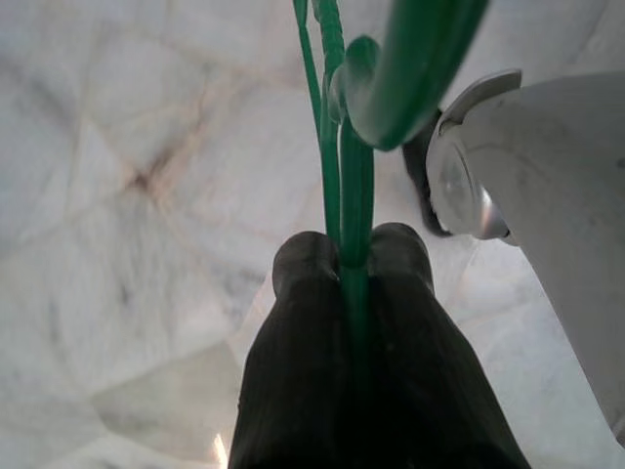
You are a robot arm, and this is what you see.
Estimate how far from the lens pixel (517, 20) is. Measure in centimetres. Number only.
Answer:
51.3
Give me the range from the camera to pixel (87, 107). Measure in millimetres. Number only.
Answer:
625
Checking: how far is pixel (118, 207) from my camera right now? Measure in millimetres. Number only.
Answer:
664
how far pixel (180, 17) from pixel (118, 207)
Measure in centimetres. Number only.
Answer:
31.9
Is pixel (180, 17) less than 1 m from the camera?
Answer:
yes
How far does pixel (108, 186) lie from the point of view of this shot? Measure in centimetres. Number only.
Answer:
65.6
